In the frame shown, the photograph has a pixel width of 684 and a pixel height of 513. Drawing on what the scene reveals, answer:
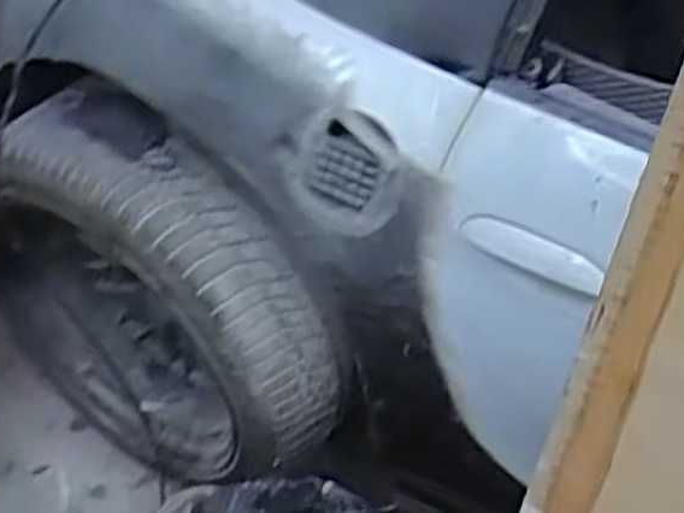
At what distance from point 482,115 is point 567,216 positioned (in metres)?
0.144

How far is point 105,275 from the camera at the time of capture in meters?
1.610

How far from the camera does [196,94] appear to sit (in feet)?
3.628

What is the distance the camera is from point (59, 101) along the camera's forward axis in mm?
1329

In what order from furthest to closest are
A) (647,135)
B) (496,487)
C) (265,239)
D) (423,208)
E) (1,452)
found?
(1,452) → (496,487) → (265,239) → (423,208) → (647,135)

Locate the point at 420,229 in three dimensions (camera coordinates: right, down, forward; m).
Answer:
(0.092, -0.032, 1.048)

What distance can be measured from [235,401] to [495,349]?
0.375 metres

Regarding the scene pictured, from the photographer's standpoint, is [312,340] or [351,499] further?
[351,499]

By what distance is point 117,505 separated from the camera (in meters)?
1.625

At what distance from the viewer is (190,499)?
1.451m

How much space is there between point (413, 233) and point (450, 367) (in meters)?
0.202

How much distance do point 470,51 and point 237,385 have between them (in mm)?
539

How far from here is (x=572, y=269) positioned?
95.7 centimetres

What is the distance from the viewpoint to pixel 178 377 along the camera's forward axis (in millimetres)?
1640

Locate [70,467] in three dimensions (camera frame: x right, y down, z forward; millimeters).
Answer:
(-503, 392, 1639)

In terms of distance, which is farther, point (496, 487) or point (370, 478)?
point (370, 478)

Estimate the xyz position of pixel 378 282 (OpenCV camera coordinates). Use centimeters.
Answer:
(4.5, 3.2, 111.2)

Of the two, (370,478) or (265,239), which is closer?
(265,239)

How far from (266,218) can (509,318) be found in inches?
13.07

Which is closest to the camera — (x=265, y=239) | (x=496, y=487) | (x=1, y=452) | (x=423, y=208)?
(x=423, y=208)

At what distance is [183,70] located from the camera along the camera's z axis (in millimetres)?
1112

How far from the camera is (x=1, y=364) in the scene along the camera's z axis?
165.6 cm

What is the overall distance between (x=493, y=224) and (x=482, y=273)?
0.061 metres
